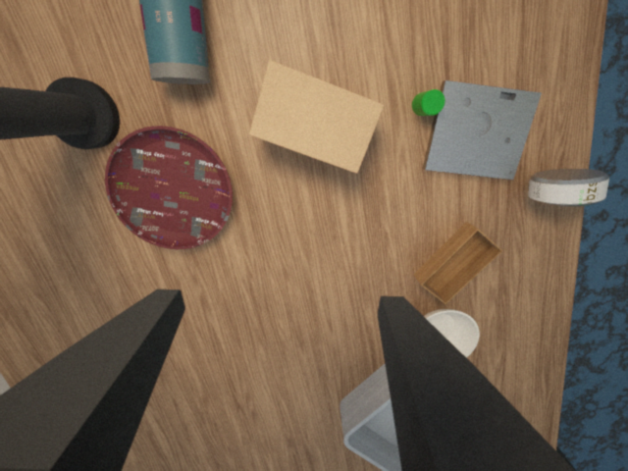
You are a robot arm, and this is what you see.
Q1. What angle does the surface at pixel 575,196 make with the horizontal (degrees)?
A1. about 24°

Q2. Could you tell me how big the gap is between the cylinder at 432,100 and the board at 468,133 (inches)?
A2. about 0.2 inches

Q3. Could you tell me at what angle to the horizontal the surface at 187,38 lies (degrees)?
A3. about 42°

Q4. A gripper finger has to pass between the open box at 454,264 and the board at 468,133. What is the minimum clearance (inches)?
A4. about 2.9 inches

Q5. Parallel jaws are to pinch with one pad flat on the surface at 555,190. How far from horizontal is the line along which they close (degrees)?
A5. about 38°

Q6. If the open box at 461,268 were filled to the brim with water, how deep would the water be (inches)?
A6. about 1.3 inches

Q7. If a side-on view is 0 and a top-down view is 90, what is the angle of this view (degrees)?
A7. about 70°

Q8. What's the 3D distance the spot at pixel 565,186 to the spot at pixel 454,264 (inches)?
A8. about 7.2 inches

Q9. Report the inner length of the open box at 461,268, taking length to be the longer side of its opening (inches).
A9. about 4.5 inches

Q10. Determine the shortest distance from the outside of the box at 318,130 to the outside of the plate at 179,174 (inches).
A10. about 2.5 inches

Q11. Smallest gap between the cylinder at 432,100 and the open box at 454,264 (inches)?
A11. about 7.0 inches

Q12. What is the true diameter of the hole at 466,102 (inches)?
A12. about 0.5 inches

